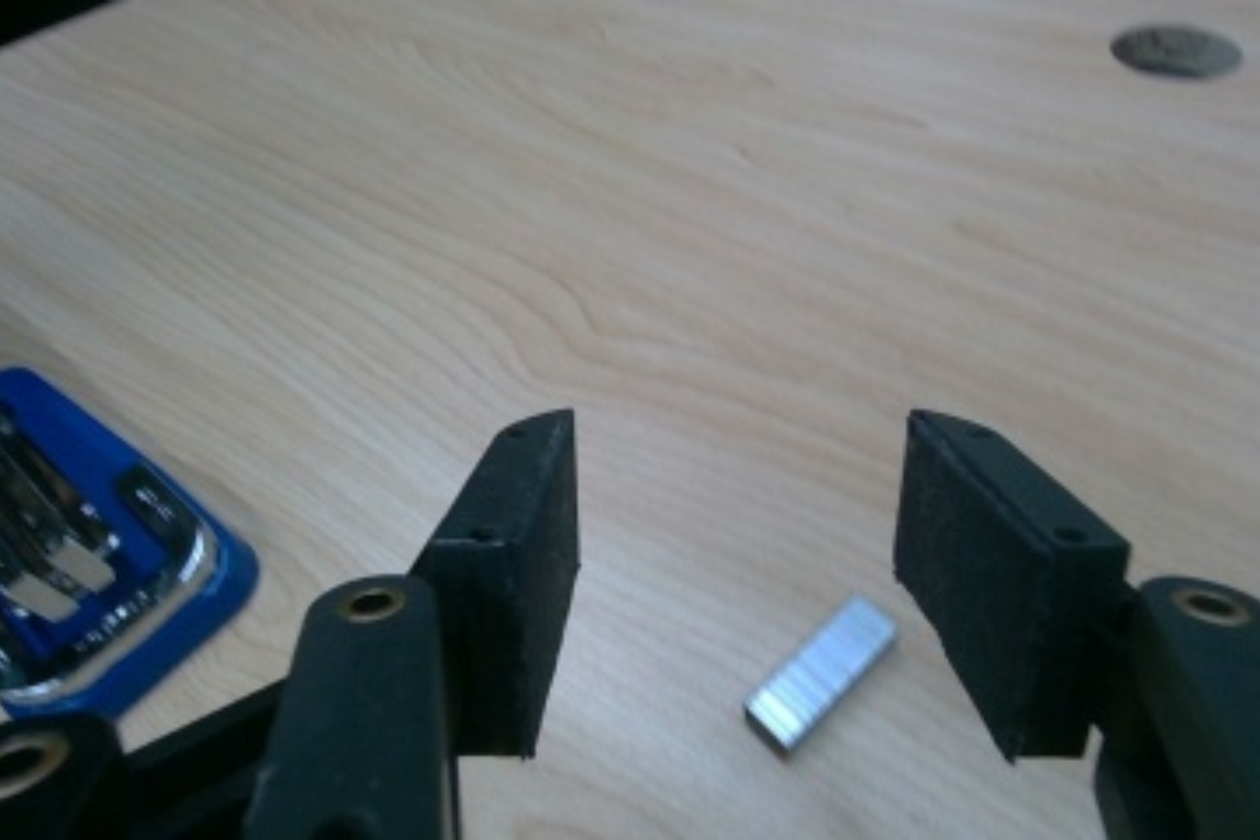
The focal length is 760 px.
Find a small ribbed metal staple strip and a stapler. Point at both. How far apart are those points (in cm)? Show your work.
Small ribbed metal staple strip: at (820, 673), depth ≈ 15.8 cm
Stapler: at (54, 540), depth ≈ 17.0 cm
Offset in the image plane ≈ 17.2 cm
Depth offset = 17.0 - 15.8 = 1.2 cm
Straight-line distance = sqrt(offset in the image plane^2 + depth offset^2) = sqrt(17.2^2 + 1.2^2) = 17.2 cm
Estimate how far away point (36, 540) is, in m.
0.171
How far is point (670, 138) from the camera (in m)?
0.310
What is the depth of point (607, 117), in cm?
32.6
